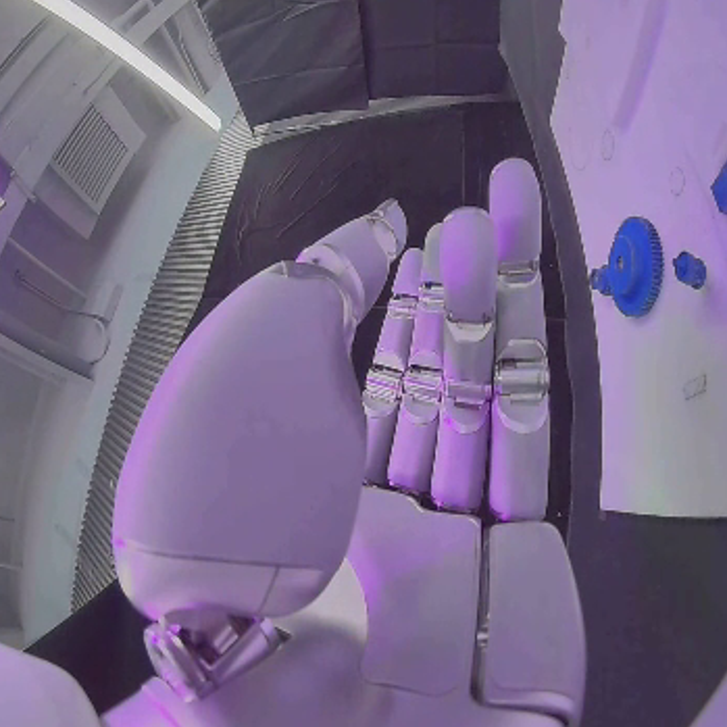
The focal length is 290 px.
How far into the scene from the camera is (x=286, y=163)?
3.600 ft

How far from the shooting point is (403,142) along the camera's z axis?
0.988 m

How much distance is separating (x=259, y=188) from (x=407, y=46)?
846 millimetres

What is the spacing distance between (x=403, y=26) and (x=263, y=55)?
0.615 metres

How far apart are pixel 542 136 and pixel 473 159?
2.153 feet

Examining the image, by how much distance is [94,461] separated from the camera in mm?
992

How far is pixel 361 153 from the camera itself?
3.331ft

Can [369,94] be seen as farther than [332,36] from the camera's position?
Yes

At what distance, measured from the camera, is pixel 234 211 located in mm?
1092

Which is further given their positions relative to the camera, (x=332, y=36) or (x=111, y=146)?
(x=111, y=146)

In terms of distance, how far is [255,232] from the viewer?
3.336 feet

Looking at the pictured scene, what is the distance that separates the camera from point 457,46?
2.891 feet

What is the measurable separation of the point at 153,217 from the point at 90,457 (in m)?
1.179

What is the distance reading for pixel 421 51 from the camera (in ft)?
3.003

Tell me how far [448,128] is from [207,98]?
2.066 meters

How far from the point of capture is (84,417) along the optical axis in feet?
3.494

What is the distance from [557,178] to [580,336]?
18.2 centimetres

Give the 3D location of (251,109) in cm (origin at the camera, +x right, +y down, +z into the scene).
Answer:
(-53.8, -99.6, 107.6)

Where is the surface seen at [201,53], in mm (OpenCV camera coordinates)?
(-1461, -2278, 1658)

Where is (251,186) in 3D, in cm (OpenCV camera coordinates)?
(-50.9, -64.6, 111.3)
